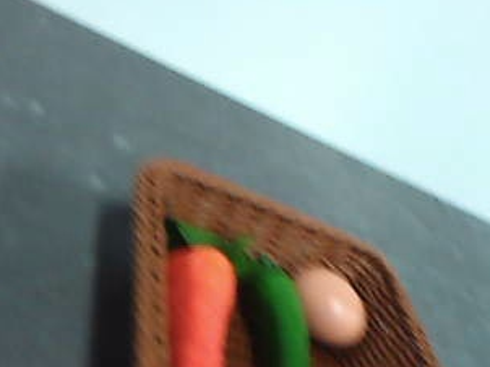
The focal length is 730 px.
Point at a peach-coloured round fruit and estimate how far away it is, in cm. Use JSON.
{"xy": [333, 306], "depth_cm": 46.6}
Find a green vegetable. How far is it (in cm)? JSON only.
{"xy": [278, 333], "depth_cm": 41.6}
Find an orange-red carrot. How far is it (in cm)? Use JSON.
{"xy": [198, 349], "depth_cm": 36.5}
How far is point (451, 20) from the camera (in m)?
0.788
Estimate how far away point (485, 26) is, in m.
0.800
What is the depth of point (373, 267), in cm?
51.6
